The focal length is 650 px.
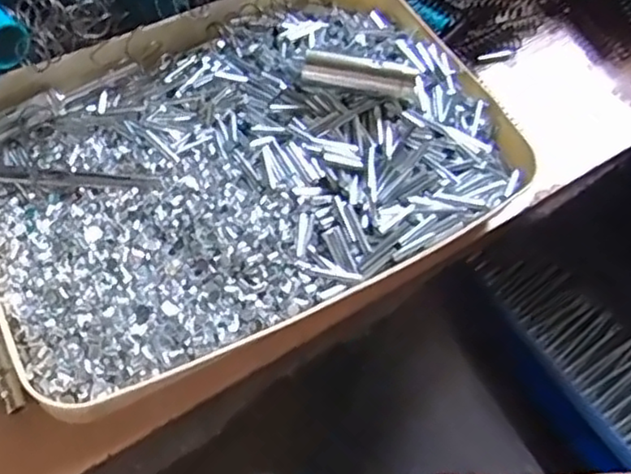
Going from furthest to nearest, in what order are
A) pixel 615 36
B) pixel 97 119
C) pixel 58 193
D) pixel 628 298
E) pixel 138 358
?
pixel 628 298
pixel 615 36
pixel 97 119
pixel 58 193
pixel 138 358

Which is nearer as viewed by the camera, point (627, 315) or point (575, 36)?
point (575, 36)

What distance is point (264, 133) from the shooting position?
1.313ft

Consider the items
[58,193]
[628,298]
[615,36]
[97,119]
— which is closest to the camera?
[58,193]

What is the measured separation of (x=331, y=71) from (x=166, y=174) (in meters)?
0.122

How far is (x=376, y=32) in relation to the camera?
0.457m

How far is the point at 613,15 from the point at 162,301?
43.5 centimetres

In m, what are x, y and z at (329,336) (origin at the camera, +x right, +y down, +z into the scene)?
(0.006, 0.059, 0.404)

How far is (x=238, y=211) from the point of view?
14.53 inches

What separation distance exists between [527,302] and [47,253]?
567 mm

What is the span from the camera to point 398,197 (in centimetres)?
39.3

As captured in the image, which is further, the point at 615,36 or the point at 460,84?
the point at 615,36

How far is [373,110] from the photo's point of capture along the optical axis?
415 mm

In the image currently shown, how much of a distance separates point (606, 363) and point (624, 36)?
355 millimetres

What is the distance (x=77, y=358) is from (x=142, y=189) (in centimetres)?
10.3

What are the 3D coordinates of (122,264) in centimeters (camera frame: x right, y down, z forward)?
(-10.3, 1.5, 33.8)

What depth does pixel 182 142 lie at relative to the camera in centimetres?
39.0

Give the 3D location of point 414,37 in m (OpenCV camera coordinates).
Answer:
(0.067, -0.138, 0.454)

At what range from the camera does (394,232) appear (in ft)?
1.248

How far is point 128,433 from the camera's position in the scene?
0.341m

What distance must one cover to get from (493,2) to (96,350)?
407mm

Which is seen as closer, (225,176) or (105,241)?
(105,241)

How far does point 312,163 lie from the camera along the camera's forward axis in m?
0.395
